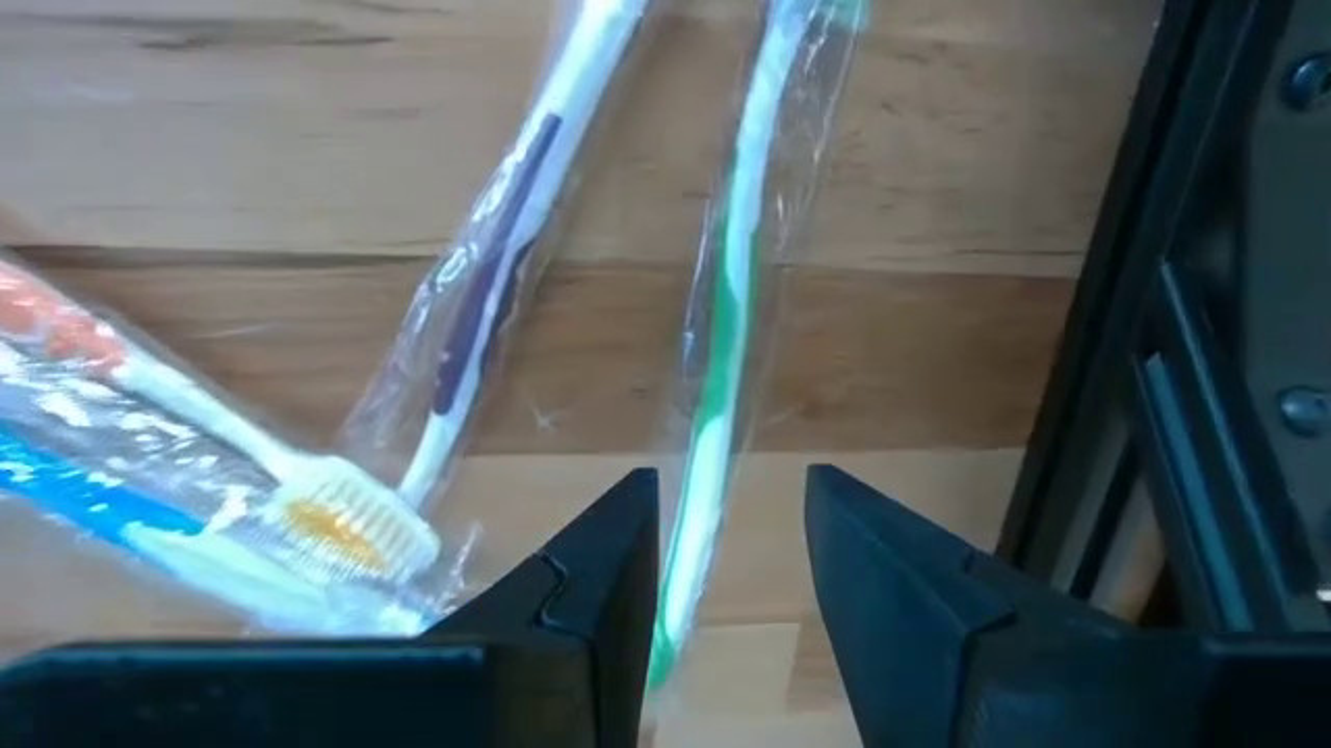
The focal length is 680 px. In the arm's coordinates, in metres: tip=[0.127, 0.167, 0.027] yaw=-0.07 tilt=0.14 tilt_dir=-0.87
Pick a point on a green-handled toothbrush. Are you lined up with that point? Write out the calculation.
Green-handled toothbrush: at (710, 375)
Spot straight below the gripper: (710, 378)
Gap right in the image ≈ 0.000 m
Gap up in the image ≈ 0.000 m
Image right, in the arm's axes = (cos(yaw), sin(yaw)) = (cos(-0.07), sin(-0.07)) = (0.998, -0.070)
Image up, in the arm's axes = (-sin(yaw), cos(yaw)) = (0.070, 0.998)
Move = gap right × image right + gap up × image up = 0.000 × (0.998, -0.070) + 0.000 × (0.070, 0.998) = (0.000, 0.000) m
New position = tip + move = (0.127, 0.167) + (0.000, 0.000) = (0.127, 0.167) m
Length of the move = √(0.000² + 0.000²) = 0.000 m
Lined up (within 0.02 m)? 0.000 < 0.02, so yes
